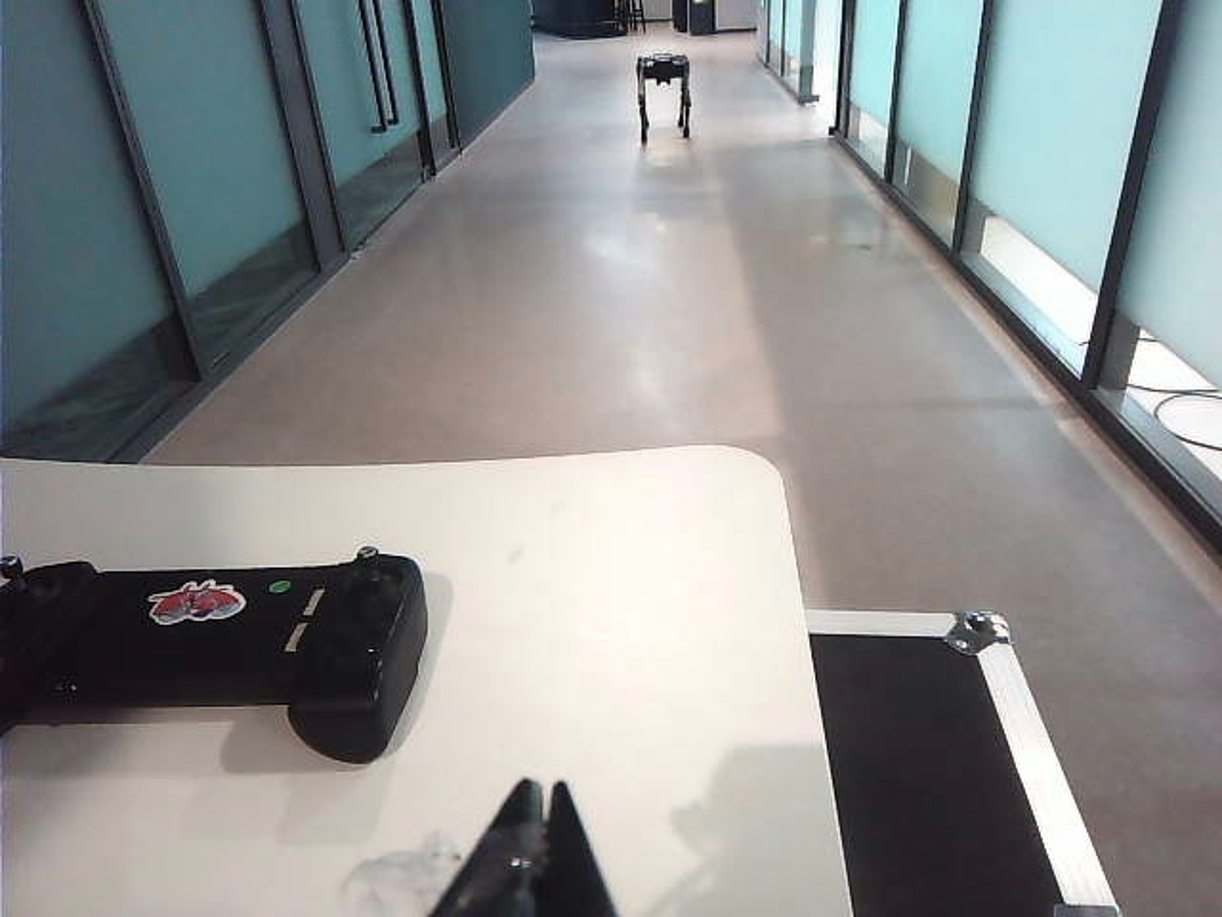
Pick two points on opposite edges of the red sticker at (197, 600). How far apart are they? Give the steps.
Physical size ≈ 4.3 cm
Edges: (154, 605), (243, 596)
Size in pixels = √((243 - 154)² + (605 - 596)²) = 89 px
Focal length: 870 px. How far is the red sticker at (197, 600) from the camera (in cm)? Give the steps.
Distance from the camera = focal length × physical size / size in pixels = 870 × 4.3 / 89 = 42.0 cm
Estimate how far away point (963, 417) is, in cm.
214.3
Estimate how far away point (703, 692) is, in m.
0.411
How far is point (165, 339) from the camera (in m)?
2.310
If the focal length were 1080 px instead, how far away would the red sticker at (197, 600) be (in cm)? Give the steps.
Distance from the camera = focal length × physical size / size in pixels = 1080 × 4.3 / 89 = 52.2 cm
